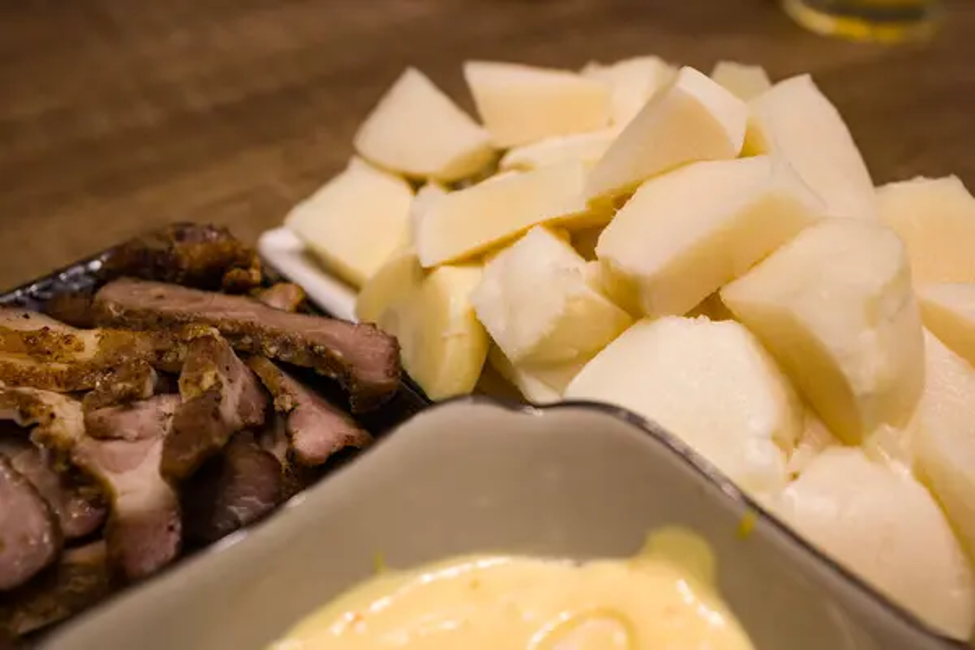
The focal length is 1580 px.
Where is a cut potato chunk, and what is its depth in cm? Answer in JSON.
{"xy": [702, 394], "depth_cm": 28.2}
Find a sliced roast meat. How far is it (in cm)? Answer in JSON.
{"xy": [265, 333], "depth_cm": 30.1}
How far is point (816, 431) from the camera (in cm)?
29.1
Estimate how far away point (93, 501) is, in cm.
26.9
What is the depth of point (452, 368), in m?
0.315
